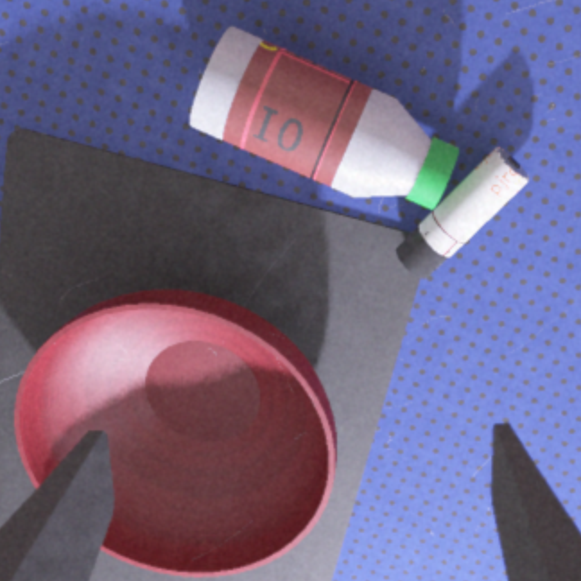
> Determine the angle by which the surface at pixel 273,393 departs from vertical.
66 deg
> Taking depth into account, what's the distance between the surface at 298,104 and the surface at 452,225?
9.3 centimetres
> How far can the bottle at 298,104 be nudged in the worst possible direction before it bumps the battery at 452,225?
0.6 centimetres
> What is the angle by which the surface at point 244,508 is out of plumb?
46 deg
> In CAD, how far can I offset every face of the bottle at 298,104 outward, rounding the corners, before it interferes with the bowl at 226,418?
7.2 centimetres
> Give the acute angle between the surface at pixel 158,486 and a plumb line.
55 deg
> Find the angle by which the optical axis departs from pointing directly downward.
28 deg
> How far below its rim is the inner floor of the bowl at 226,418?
5.4 centimetres
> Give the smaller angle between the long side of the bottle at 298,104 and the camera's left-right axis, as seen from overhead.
20 deg
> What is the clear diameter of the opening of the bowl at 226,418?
15.5 centimetres
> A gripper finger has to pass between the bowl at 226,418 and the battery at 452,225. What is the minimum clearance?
6.5 centimetres
